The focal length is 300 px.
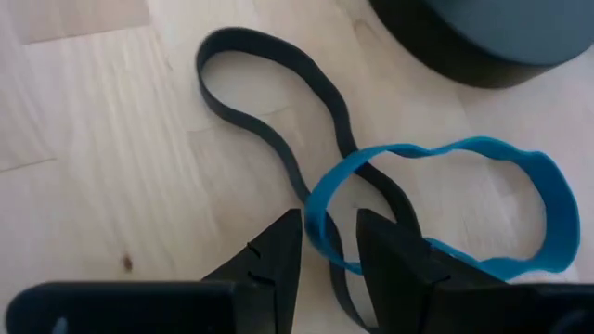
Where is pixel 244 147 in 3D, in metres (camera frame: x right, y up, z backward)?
(-0.023, 0.009, -0.129)

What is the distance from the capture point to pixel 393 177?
0.14 meters

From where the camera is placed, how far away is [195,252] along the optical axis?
11.6 centimetres

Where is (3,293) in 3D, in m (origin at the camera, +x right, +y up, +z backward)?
(-0.098, -0.041, -0.099)

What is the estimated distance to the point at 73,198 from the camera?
0.358 ft

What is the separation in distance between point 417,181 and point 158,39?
135 millimetres

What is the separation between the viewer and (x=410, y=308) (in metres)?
0.07

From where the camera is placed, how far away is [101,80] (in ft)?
0.39

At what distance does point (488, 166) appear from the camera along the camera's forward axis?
0.16m

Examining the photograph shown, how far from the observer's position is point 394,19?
6.01 inches

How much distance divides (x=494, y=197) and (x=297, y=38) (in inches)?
5.16

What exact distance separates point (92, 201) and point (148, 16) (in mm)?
81

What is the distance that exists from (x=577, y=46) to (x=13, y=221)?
26.3 cm

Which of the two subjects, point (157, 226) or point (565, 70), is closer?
point (157, 226)

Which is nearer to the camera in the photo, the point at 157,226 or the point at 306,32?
the point at 157,226

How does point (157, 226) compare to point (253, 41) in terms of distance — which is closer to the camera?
point (157, 226)

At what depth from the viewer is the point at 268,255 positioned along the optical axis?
0.227 ft
